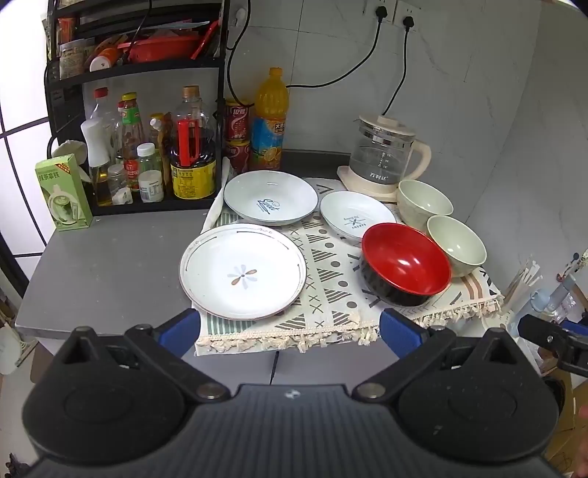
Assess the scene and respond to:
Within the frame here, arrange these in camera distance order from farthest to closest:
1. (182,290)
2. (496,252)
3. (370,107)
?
(496,252) → (370,107) → (182,290)

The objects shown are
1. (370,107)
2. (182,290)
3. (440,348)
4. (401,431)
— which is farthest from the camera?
(370,107)

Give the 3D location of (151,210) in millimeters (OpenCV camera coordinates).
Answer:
(-306, -77, 539)

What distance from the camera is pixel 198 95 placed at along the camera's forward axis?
44.8cm

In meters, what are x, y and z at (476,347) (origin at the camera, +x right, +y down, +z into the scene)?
(0.064, 0.035, 0.074)

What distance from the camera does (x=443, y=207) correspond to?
24.23 inches

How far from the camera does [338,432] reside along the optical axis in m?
0.05

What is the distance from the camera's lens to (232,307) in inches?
15.30

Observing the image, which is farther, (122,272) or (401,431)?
(122,272)

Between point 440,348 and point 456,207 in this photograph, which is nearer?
point 440,348

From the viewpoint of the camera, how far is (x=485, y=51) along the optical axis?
56.9cm

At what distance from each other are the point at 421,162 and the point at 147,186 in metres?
0.67

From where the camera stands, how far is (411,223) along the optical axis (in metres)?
0.60

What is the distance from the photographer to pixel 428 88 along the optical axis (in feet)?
2.19

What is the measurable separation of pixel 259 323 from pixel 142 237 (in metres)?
0.30

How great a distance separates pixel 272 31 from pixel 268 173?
1.192 feet

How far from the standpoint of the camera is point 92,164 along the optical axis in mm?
447

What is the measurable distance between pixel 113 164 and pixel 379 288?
576 mm

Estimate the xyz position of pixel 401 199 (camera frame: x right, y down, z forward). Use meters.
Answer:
(0.256, -0.107, 0.592)

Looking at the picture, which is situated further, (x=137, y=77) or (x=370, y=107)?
(x=370, y=107)

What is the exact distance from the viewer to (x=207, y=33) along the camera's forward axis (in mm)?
356

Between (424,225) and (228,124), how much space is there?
52.1 cm

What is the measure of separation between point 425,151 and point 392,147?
0.11 meters
